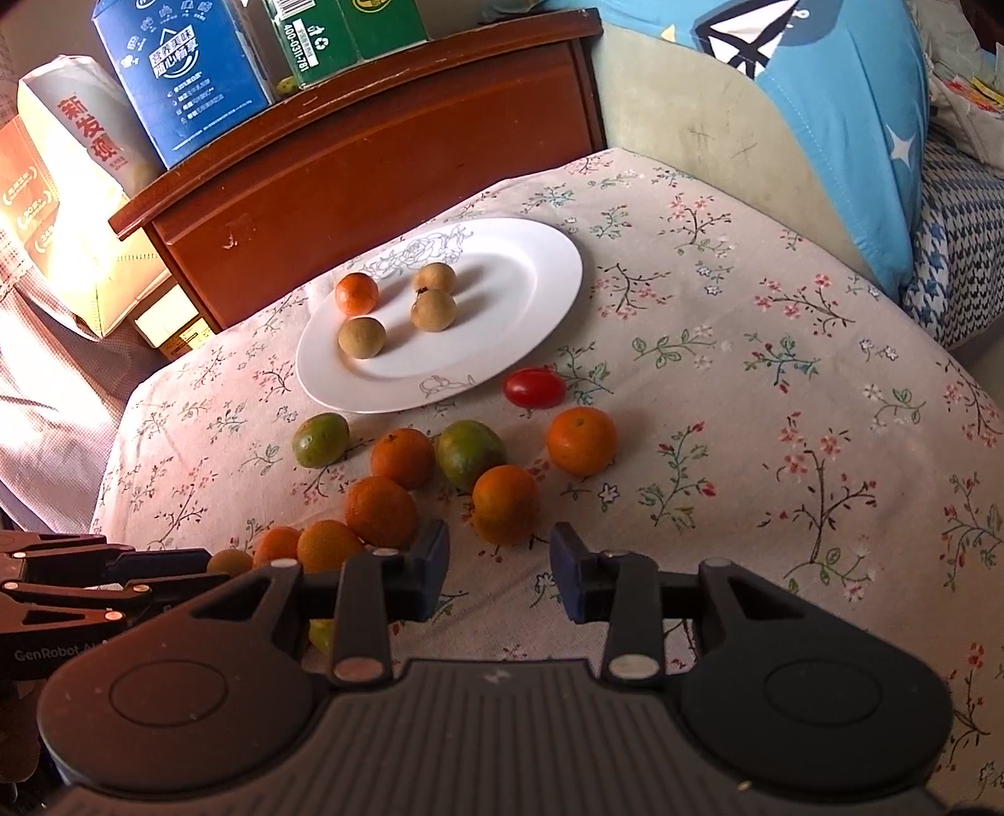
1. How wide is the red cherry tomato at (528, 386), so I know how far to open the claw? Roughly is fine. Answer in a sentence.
For the red cherry tomato at (528, 386), the width is 2 cm.
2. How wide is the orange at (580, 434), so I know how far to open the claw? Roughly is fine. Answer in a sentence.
For the orange at (580, 434), the width is 3 cm.
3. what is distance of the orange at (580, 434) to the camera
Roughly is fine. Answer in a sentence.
Along the camera's viewing axis, the orange at (580, 434) is 19 cm out.
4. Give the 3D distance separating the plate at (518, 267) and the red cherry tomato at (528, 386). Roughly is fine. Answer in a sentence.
A straight line from the plate at (518, 267) to the red cherry tomato at (528, 386) would be 13 cm long.
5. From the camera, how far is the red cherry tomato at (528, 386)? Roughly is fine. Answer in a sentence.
The camera sees the red cherry tomato at (528, 386) at a depth of 23 cm.
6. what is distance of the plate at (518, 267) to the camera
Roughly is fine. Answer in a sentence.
The distance from the camera to the plate at (518, 267) is 31 cm.
